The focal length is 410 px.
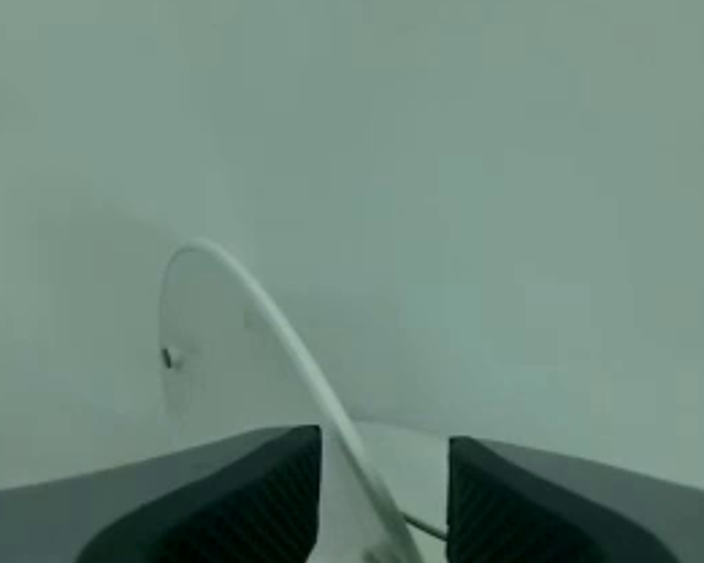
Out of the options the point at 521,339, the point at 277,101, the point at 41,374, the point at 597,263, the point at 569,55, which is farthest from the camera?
the point at 41,374

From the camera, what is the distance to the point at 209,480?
2.77 inches

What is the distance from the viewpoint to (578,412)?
1.232ft

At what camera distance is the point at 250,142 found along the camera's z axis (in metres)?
0.596

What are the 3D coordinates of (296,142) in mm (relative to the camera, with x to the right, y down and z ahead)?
(-75, -182, 517)

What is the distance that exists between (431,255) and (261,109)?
1.064ft

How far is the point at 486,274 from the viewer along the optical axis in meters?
0.389

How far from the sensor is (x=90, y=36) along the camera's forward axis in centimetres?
56.0

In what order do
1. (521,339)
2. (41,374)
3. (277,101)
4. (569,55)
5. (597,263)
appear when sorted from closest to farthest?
(569,55), (597,263), (521,339), (277,101), (41,374)

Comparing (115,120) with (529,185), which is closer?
(529,185)

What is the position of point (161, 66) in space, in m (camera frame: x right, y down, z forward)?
(-0.350, -0.377, 0.644)

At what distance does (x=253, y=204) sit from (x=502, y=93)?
47.1 centimetres

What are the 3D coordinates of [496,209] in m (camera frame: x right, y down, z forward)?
(0.130, -0.064, 0.347)

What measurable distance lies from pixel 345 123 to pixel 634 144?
30.1cm

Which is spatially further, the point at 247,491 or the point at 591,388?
the point at 591,388

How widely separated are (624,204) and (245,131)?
525 mm

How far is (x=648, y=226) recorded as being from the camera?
0.832ft

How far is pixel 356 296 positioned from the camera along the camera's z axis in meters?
0.565

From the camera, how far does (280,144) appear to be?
545mm

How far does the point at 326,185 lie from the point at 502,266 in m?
0.251

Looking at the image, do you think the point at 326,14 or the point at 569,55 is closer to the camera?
the point at 569,55

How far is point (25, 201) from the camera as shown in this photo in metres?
0.542

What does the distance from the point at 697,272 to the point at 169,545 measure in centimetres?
33.7
